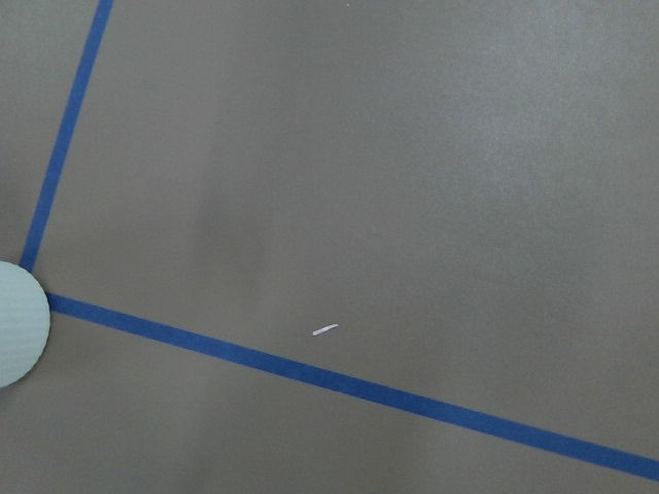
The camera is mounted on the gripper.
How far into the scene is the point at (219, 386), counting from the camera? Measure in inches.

roughly 10.6in

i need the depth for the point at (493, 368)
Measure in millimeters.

roughly 256mm

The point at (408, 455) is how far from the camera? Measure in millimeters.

roughly 255mm

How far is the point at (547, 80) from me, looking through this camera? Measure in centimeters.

roughly 27.2cm

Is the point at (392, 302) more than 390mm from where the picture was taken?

no

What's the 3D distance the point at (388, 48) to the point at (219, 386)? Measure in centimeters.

roughly 22.1cm

